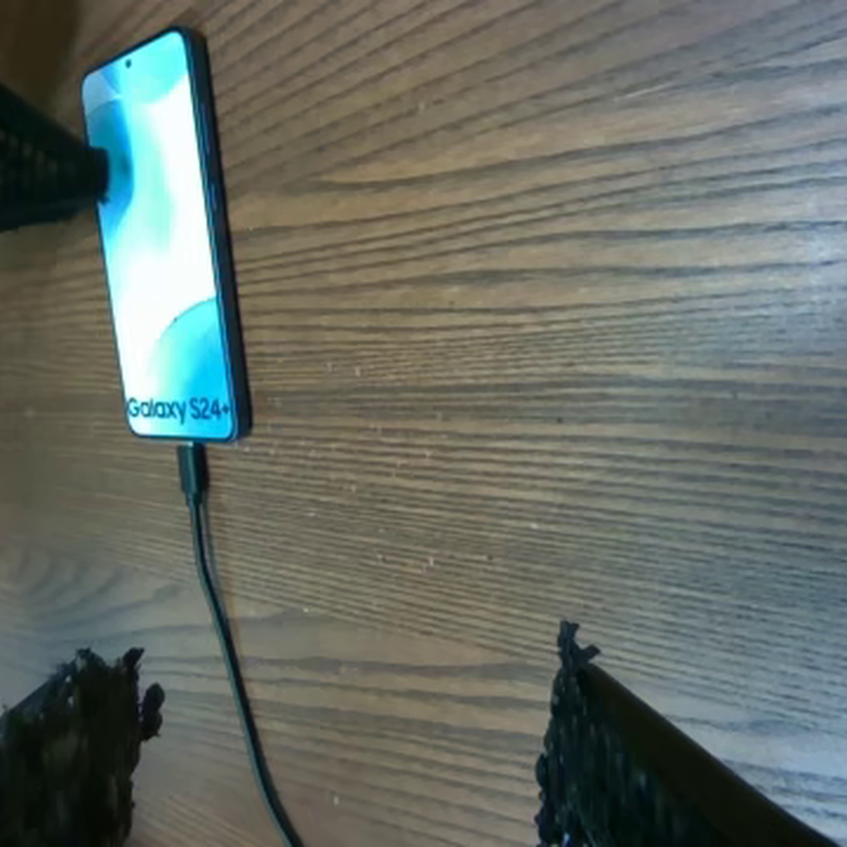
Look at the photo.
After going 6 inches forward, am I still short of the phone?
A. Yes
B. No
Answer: A.
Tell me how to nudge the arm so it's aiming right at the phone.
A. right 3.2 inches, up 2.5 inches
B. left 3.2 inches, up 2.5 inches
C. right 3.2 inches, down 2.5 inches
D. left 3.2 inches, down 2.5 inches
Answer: B.
